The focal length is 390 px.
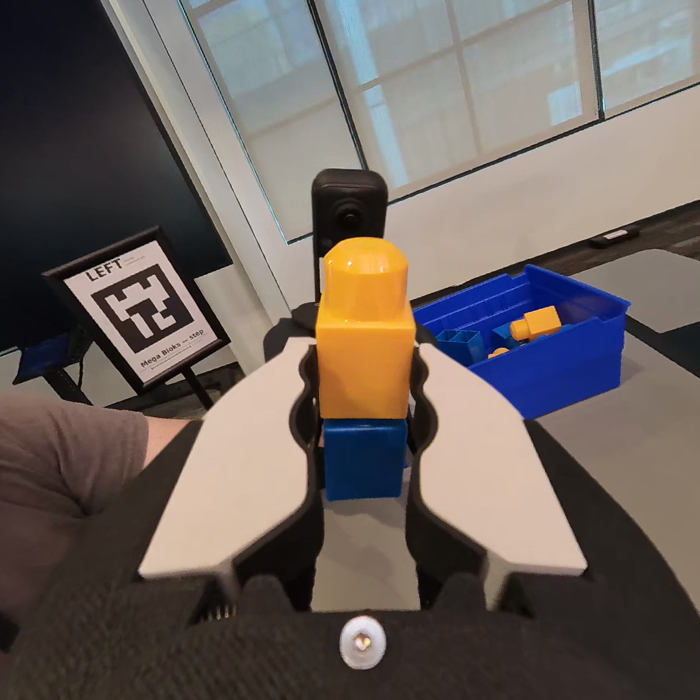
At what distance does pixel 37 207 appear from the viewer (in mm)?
1414

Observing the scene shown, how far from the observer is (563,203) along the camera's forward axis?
106.83 inches

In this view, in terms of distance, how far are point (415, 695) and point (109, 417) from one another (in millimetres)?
469

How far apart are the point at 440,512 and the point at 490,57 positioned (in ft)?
10.289

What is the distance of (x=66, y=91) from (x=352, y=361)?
1.619 meters

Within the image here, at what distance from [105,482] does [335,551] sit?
0.246 m

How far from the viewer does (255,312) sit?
2.891 metres

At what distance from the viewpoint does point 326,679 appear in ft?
0.147

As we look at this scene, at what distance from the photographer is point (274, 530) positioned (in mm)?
67

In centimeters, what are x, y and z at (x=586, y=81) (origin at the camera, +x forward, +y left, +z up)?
(249.1, -150.2, 167.8)

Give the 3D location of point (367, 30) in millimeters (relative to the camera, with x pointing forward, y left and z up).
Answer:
(2455, -119, 1895)

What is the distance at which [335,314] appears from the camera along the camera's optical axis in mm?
124

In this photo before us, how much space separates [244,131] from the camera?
2.682 meters

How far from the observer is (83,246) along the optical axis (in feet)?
4.786

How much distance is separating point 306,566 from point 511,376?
0.364 metres

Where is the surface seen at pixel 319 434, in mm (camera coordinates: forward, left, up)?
(163, 12, -36)

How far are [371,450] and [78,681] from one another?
10.4cm

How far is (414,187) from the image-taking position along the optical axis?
2.782 metres
